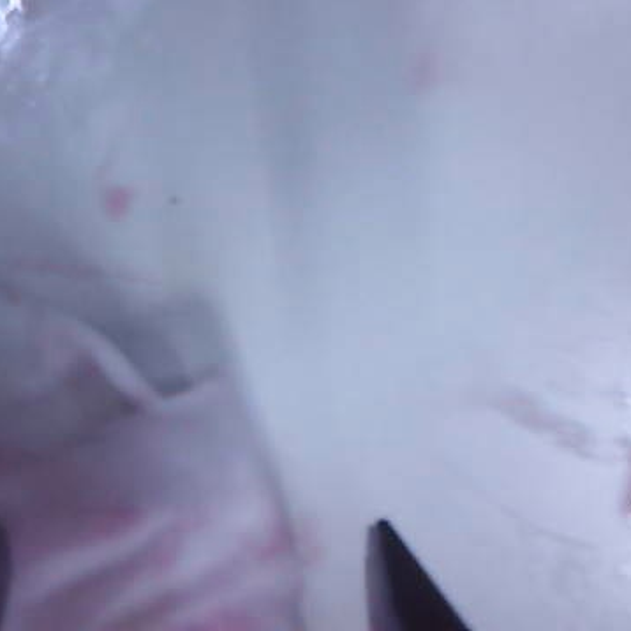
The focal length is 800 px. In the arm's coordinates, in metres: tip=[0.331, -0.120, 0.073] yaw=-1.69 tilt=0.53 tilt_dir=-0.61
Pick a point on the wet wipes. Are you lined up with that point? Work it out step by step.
Wet wipes: pixel (20, 455)
Going straight down, the gripper lands at: (134, 405)
Offset right in the image ≈ -0.019 m
Offset up in the image ≈ -0.007 m
Image right, in the arm's axes = (cos(yaw), sin(yaw)) = (cos(-1.69), sin(-1.69)) = (-0.119, -0.993)
Image up, in the arm's axes = (-sin(yaw), cos(yaw)) = (0.993, -0.119)
Move = offset right × image right + offset up × image up = -0.019 × (-0.119, -0.993) + (-0.007) × (0.993, -0.119) = (-0.005, 0.020) m
Target = tip + move = (0.331, -0.120) + (-0.005, 0.020) = (0.326, -0.100) m
Distance to move = √((-0.005)² + 0.020²) = 0.021 m
Lined up (within 0.02 m)? 0.021 ≥ 0.02, so no
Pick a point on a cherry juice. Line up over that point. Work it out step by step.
Cherry juice: pixel (115, 203)
Going straight down, the gripper lands at: (134, 405)
Offset right in the image ≈ -0.004 m
Offset up in the image ≈ 0.037 m
Image right, in the arm's axes = (cos(yaw), sin(yaw)) = (cos(-1.69), sin(-1.69)) = (-0.119, -0.993)
Image up, in the arm's axes = (-sin(yaw), cos(yaw)) = (0.993, -0.119)
Move = offset right × image right + offset up × image up = -0.004 × (-0.119, -0.993) + 0.037 × (0.993, -0.119) = (0.037, 0.000) m
Target = tip + move = (0.331, -0.120) + (0.037, 0.000) = (0.368, -0.120) m
Distance to move = √(0.037² + 0.000²) = 0.037 m
Lined up before moving (within 0.02 m)? 0.037 ≥ 0.02, so no
